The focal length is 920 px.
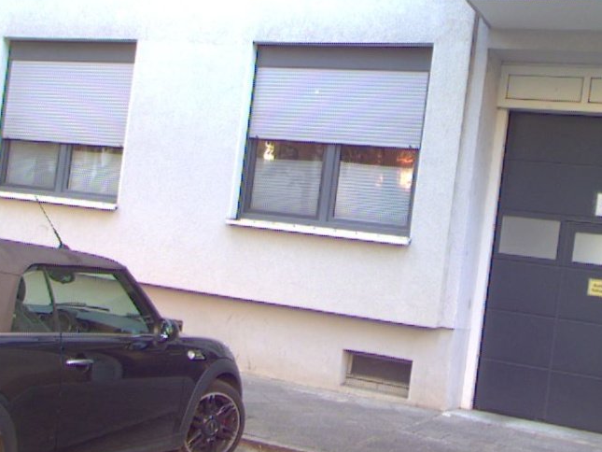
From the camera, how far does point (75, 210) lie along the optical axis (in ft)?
36.9

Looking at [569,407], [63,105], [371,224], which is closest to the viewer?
[569,407]

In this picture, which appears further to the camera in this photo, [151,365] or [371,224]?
[371,224]

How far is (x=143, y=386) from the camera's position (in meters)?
5.65

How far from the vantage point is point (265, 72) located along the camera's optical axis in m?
10.3

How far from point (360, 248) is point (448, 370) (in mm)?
1487

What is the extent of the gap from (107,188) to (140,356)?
597 centimetres

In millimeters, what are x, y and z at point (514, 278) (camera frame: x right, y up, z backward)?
(2208, -523, -9346)

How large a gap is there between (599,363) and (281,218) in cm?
364

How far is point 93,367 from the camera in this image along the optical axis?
17.0ft

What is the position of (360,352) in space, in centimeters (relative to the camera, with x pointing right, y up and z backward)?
(63, -127, -949)

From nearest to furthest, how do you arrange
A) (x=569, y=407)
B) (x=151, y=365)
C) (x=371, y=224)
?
(x=151, y=365), (x=569, y=407), (x=371, y=224)

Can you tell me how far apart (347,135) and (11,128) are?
15.6ft

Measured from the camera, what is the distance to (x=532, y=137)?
30.9ft

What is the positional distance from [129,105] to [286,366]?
354 cm

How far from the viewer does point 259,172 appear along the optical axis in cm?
1032

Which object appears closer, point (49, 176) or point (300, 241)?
point (300, 241)

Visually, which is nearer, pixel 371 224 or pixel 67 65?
pixel 371 224

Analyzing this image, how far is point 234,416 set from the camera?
6.52 metres

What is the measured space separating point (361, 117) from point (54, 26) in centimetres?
436

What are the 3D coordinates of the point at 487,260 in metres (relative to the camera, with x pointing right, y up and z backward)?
(1.94, -0.34, -9.44)

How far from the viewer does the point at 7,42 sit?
479 inches

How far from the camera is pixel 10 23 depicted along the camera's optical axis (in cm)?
1201
